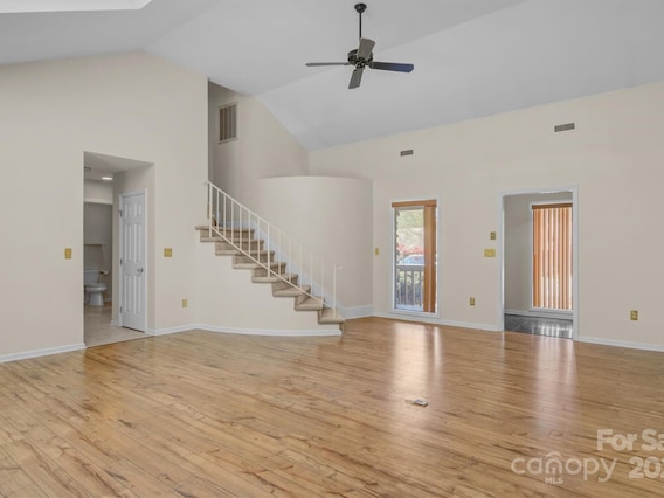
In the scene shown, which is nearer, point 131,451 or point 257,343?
point 131,451

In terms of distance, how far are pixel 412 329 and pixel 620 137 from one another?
146 inches

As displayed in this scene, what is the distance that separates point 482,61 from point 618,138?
6.38ft

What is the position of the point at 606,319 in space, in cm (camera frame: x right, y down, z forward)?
(347, 89, 540)

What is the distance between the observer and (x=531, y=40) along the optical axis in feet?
16.4

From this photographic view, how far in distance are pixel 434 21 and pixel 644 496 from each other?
4.87 m

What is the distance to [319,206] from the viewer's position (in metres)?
7.33

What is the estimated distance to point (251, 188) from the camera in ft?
25.3

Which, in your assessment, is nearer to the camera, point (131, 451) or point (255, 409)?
point (131, 451)

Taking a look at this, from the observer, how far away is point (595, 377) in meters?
4.04

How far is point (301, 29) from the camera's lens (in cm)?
526

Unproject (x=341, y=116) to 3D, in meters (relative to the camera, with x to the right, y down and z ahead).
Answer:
(0.18, -2.28, 7.46)

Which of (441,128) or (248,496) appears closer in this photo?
(248,496)

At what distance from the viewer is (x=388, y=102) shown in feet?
22.3

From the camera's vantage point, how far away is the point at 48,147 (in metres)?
5.02

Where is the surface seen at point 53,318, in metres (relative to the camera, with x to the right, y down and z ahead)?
(-3.20, 0.80, 5.08)

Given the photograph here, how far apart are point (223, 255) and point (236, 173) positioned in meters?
2.23

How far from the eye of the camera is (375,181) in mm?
7751

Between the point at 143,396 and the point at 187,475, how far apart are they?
4.82 ft

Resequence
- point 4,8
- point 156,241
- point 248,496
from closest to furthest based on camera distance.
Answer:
1. point 248,496
2. point 4,8
3. point 156,241

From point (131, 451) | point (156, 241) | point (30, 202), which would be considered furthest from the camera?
point (156, 241)

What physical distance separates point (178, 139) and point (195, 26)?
1.65 meters

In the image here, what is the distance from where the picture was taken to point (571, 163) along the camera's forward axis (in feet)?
18.5
